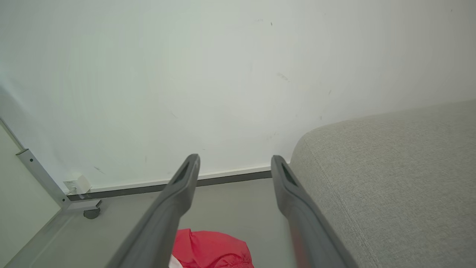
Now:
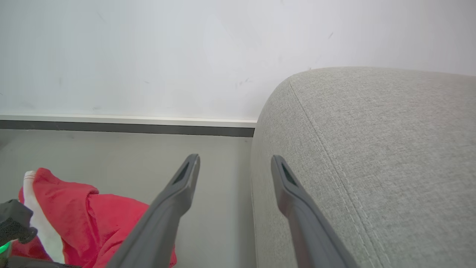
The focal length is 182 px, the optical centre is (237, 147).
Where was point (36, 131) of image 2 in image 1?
[125, 197]
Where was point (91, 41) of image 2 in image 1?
[167, 130]
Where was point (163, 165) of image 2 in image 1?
[223, 208]
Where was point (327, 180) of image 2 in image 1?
[331, 197]
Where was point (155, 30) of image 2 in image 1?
[208, 117]
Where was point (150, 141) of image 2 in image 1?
[208, 191]
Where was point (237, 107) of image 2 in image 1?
[270, 154]
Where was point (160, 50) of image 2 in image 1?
[212, 128]
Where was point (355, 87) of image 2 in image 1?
[343, 140]
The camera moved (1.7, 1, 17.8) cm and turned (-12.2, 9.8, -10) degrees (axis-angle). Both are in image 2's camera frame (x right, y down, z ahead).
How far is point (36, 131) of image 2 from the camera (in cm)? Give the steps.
Match in image 1: (125, 197)
Lens distortion: too large to triangulate
Depth ≈ 62.5 cm
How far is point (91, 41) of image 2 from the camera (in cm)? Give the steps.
Match in image 1: (167, 130)
Lens distortion: too large to triangulate
Depth ≈ 46.2 cm
